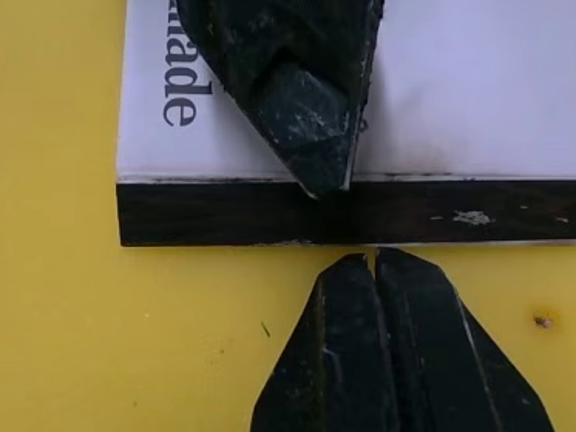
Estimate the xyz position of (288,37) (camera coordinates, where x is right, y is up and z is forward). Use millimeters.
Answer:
(0, 26, 88)

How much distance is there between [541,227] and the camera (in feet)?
0.347

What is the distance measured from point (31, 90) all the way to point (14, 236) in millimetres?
32

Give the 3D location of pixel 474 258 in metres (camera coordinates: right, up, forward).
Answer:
(0.033, -0.008, 0.105)

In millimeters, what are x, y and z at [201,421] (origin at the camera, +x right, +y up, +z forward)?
(-14, -33, 96)

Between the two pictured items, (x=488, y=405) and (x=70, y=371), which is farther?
(x=70, y=371)

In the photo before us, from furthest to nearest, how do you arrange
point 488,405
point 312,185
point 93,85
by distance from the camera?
point 93,85 → point 312,185 → point 488,405

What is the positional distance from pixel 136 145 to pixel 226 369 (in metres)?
0.041

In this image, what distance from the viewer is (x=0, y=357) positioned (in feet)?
0.331

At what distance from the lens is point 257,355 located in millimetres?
99

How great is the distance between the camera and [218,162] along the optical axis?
103 mm

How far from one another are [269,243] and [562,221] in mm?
53

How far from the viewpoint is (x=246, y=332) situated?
10.1 cm

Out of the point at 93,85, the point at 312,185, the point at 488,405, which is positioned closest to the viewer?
the point at 488,405

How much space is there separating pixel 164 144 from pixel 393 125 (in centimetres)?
4.0

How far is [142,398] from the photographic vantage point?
0.321 feet

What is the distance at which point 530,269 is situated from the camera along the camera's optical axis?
0.345 feet

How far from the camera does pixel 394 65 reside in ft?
0.354

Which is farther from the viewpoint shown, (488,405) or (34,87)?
(34,87)

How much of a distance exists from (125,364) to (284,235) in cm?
3.4

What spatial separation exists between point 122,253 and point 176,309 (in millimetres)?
14

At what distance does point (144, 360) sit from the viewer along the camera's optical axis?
10.0cm

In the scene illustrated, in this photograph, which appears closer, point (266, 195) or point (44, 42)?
point (266, 195)
